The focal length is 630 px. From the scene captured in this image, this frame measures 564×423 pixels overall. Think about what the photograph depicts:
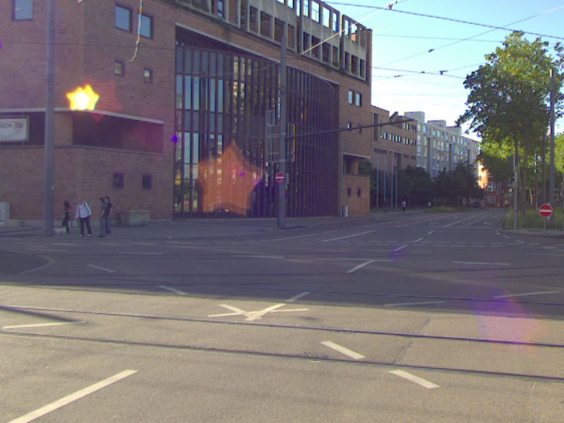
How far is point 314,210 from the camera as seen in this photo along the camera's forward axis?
52641mm

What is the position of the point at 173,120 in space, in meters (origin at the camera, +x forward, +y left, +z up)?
(42.65, 7.23, 5.91)

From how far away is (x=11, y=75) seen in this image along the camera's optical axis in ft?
122

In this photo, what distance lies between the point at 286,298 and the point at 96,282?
3685 millimetres

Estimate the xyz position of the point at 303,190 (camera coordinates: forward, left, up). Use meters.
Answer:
(51.01, -1.78, 1.64)

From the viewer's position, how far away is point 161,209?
137 ft

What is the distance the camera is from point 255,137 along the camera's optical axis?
152ft

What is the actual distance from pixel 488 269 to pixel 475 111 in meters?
42.5

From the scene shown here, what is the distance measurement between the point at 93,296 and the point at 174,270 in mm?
3684

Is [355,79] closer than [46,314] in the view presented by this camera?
No

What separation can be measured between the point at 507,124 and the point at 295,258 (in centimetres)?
4167

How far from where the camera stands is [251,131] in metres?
46.4

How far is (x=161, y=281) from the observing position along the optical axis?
37.9 ft

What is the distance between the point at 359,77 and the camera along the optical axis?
67.6 meters

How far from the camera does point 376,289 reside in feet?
34.8

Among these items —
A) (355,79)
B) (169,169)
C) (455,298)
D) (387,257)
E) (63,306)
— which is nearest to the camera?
(63,306)

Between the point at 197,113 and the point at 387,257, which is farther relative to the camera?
the point at 197,113

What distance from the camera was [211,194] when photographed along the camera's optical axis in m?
50.0

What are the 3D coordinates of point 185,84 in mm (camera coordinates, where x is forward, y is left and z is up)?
(46278, 7006, 8898)

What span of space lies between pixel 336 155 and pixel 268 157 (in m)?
23.6

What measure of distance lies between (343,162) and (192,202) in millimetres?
31762

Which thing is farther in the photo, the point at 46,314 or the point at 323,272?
the point at 323,272

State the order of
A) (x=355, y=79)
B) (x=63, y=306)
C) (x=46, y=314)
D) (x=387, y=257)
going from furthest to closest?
(x=355, y=79), (x=387, y=257), (x=63, y=306), (x=46, y=314)
